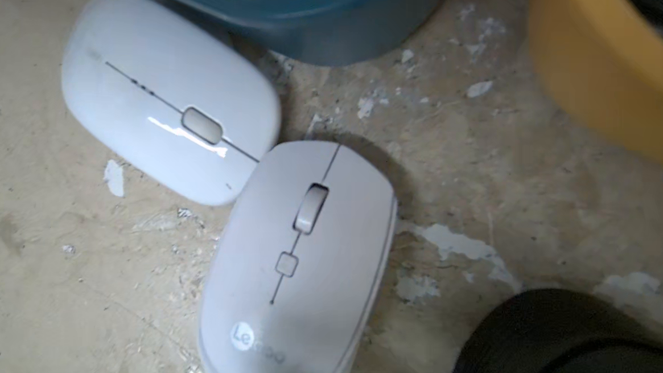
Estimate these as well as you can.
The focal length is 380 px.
Pushing the matte white mouse near (x=293, y=281) over toward the glossy white mouse near (x=168, y=94): right or left, camera view?
Left.
Suppose the glossy white mouse near (x=168, y=94) and the matte white mouse near (x=293, y=281) swapped spots. In the image, which side of the matte white mouse near (x=293, y=281) would the glossy white mouse near (x=168, y=94) then be on: left or right?
Right.
If you crop this photo a little at a time from the bottom edge, which of the glossy white mouse near (x=168, y=94) or the matte white mouse near (x=293, y=281) gets cut off first?
The matte white mouse.
With y measured downward from the top of the image, whose center has the lower y number, the matte white mouse near (x=293, y=281) or the glossy white mouse near (x=168, y=94)?
The glossy white mouse.
